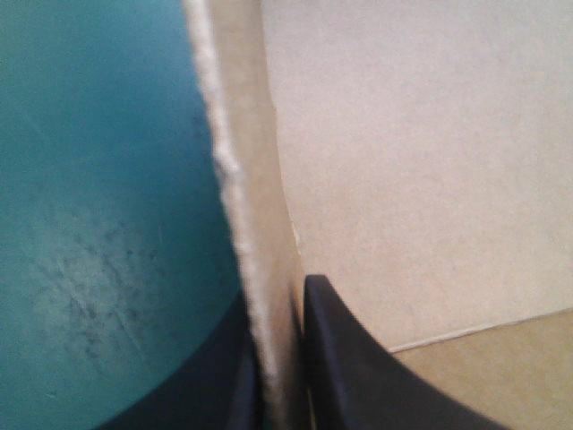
what depth is the spot at pixel (324, 126) at
A rough figure will do.
7 inches
Checking: how far is the spot at pixel (98, 64) from my camera right now? A rough figure will do.
7 inches
The spot at pixel (187, 82): less than 3.1 inches from camera?
no
Give me the range from the camera to the spot at pixel (107, 167). A rough figure will do.
7 inches
